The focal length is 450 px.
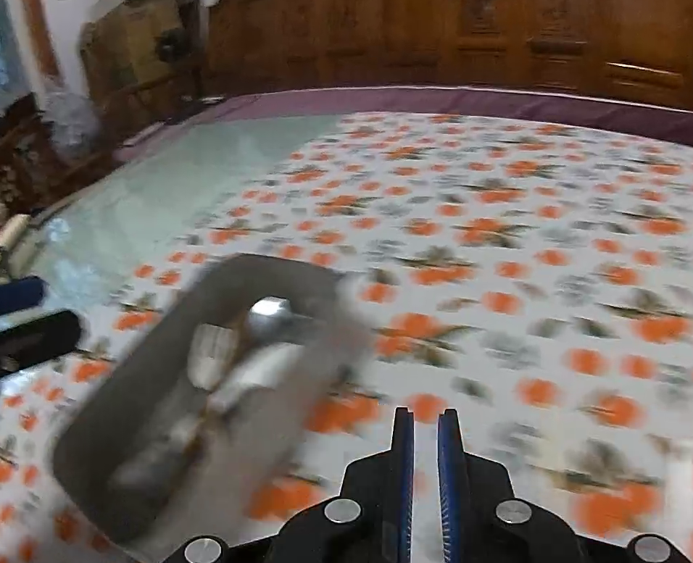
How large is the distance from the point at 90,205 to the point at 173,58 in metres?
1.185

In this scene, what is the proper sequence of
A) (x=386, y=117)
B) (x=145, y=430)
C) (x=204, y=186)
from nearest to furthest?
(x=145, y=430), (x=204, y=186), (x=386, y=117)

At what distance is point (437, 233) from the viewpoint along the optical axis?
392mm

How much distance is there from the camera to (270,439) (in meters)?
0.227

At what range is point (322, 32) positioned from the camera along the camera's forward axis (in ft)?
4.728

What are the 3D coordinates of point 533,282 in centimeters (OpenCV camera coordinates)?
(13.9, -0.1, 31.4)

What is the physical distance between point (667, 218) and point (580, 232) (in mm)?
100

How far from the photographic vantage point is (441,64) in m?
1.231

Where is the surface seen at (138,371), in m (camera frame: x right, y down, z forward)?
(-0.145, 0.058, 0.281)

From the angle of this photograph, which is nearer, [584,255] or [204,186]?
[584,255]

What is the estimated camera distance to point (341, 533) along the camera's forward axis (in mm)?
71

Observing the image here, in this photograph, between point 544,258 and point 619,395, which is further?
point 544,258

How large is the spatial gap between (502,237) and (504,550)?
331 millimetres

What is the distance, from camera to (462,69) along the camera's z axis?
1.197 metres

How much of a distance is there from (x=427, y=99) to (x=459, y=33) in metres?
0.278

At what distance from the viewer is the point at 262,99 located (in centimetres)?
158.0

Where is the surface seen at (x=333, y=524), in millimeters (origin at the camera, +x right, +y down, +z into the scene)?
(-4, 44, 73)

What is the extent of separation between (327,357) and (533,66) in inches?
45.37

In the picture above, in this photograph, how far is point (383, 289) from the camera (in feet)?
1.137

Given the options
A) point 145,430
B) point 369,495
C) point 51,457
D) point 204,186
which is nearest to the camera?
point 369,495

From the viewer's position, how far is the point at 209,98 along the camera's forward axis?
188.0cm

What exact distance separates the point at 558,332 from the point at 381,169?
0.325 meters

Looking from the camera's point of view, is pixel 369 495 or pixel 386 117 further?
pixel 386 117
